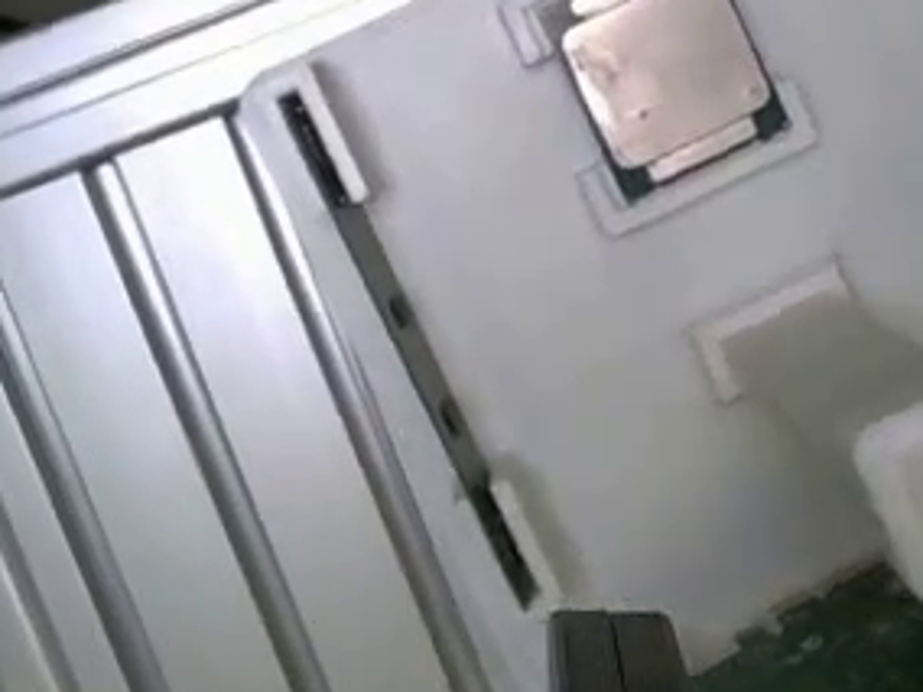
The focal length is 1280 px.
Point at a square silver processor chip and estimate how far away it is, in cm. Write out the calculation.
Position in the image: (661, 56)
Opposite edges: (587, 103), (746, 29)
Size in pixels = √((746 − 587)² + (103 − 29)²) = 175 px
Actual size ≈ 4.3 cm
Depth = focal length × actual size / size in pixels = 1280 × 4.3 / 175 = 31.5 cm
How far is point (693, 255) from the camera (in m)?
0.325
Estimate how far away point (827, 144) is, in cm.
32.5
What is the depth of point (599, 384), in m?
0.326
